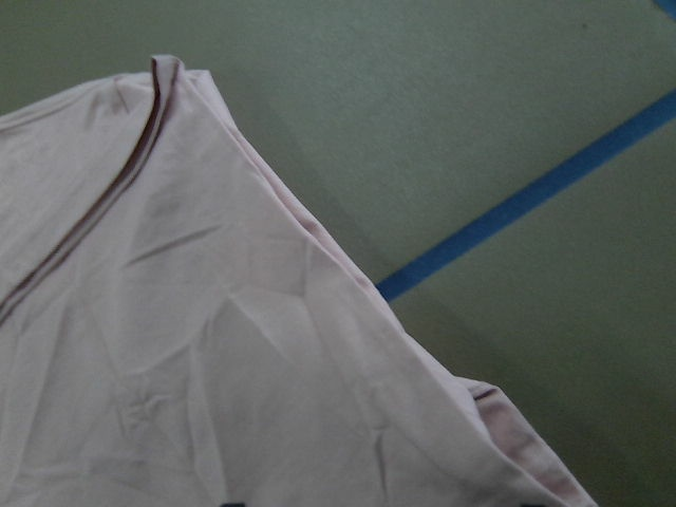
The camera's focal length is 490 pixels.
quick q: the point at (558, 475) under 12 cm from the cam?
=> no
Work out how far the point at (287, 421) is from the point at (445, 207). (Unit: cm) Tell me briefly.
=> From the point at (287, 421) to the point at (445, 207) it is 11.5 cm.
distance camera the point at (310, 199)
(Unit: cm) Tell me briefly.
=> The point at (310, 199) is at a depth of 23.1 cm.
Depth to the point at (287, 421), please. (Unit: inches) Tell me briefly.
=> Seen from the camera, the point at (287, 421) lies at a depth of 8.2 in.
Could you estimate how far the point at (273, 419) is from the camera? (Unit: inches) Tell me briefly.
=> Seen from the camera, the point at (273, 419) lies at a depth of 8.3 in.
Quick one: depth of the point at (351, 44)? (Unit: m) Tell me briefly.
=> Looking through the camera, the point at (351, 44) is about 0.247 m away.
